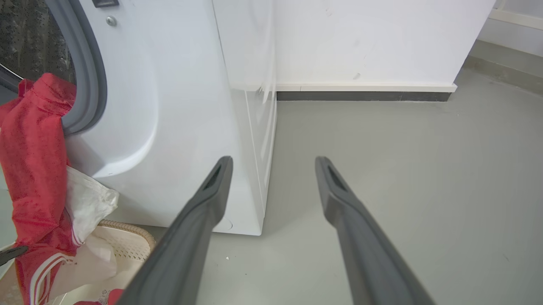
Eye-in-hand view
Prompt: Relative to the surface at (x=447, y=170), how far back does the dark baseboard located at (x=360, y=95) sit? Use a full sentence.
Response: The additional distance from the camera to the dark baseboard located at (x=360, y=95), beyond the surface at (x=447, y=170), is 248 mm.

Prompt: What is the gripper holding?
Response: Nothing

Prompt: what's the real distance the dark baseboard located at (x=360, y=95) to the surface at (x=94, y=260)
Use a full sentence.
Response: Going straight from the dark baseboard located at (x=360, y=95) to the surface at (x=94, y=260) covers 940 mm.

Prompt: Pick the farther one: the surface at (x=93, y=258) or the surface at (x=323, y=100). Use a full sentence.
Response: Between the surface at (x=93, y=258) and the surface at (x=323, y=100), the one lying at greater depth is the surface at (x=323, y=100).

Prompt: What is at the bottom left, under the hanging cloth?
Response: It is a pale laundry basket with some clothes in it.

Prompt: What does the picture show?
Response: A gripper's two grey fingers are in front of a white front-loading machine with red and white laundry hanging from its open door, above a pale basket on a grey floor.

